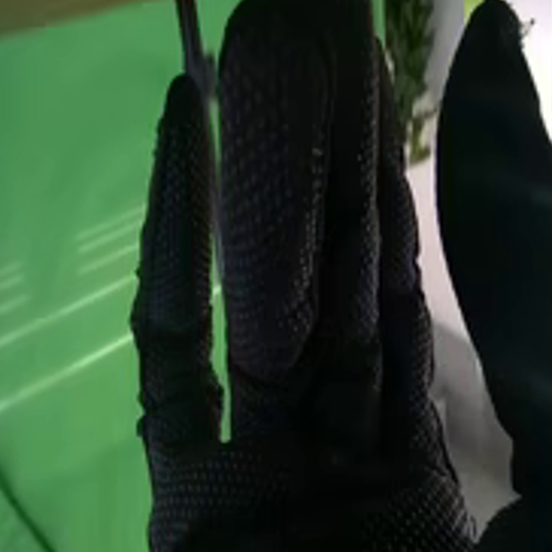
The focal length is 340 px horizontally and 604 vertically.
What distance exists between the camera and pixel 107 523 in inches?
52.27

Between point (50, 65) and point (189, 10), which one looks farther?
point (50, 65)

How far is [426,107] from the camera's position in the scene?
2830 millimetres

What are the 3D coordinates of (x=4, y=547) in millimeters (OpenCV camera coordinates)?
(-920, 518, 1206)

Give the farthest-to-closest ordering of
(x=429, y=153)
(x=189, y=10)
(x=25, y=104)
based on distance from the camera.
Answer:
(x=429, y=153) → (x=25, y=104) → (x=189, y=10)

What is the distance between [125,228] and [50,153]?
247mm

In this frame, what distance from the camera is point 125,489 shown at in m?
1.337

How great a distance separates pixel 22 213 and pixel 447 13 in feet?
9.487

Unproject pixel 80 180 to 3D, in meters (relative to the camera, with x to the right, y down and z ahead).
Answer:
(-0.623, -0.172, 1.114)

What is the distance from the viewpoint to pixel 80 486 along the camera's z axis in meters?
1.272

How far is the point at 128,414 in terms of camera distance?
1.300m

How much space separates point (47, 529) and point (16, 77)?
86.3cm

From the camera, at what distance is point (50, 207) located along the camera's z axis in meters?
1.099

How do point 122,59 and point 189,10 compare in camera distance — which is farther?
point 122,59

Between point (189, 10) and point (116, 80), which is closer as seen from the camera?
point (189, 10)

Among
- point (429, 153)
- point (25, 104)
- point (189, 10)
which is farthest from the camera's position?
point (429, 153)

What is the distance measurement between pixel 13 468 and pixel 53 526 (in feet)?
0.585

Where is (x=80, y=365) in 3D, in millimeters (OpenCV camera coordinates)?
(-674, 173, 1210)

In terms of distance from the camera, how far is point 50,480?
123.0cm

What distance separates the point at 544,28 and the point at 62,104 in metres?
3.387

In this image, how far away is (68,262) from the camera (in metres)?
1.143

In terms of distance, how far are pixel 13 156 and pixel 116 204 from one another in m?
0.283

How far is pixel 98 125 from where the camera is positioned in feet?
3.619
